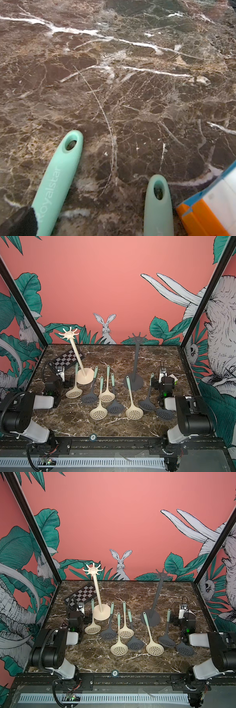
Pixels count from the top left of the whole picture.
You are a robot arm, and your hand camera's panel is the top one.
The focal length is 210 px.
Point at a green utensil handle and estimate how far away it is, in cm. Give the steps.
Pixel: (157, 231)
Edges: (143, 226), (173, 226)
Span in pixels = 173 - 143 = 30 px
Real span ~ 2.1 cm
Distance from the camera = focal length * real span / span in pixels = 210 * 2.1 / 30 = 14.7 cm
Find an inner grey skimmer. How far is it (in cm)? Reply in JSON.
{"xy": [55, 188], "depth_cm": 14.6}
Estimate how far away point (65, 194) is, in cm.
14.9
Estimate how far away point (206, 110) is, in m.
0.223
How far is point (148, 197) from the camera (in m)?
0.156
